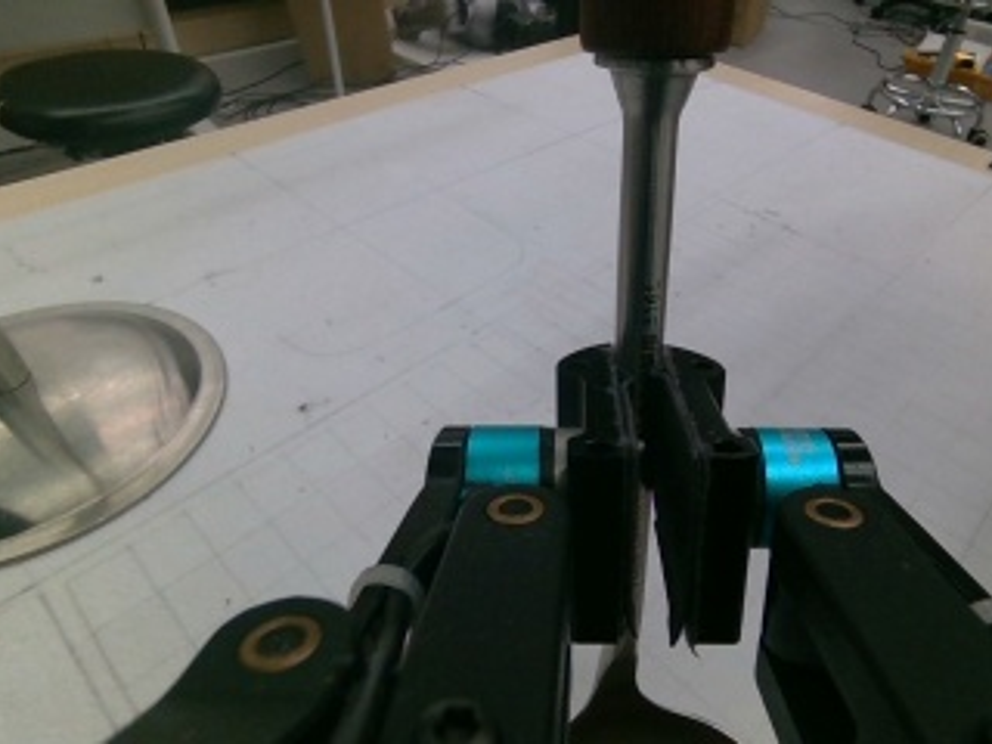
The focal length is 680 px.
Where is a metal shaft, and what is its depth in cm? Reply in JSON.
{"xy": [655, 82], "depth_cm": 8.7}
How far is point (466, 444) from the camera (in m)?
0.085
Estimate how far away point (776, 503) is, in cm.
7.9
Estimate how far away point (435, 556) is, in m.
0.073
